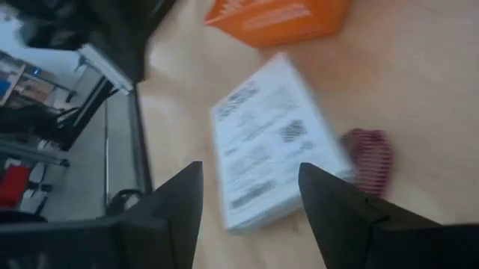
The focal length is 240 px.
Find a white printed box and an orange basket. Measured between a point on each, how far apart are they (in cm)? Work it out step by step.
White printed box: at (273, 134), depth: about 16.0 cm
Orange basket: at (266, 22), depth: about 19.1 cm
Gap across the image: about 8.8 cm
Depth gap = 19.1 - 16.0 = 3.1 cm
Total distance = sqrt(gap across the image^2 + depth gap^2) = sqrt(8.8^2 + 3.1^2) = 9.3 cm
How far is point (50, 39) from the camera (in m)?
0.249
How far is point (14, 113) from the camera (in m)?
0.501
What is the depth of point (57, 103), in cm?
358.9
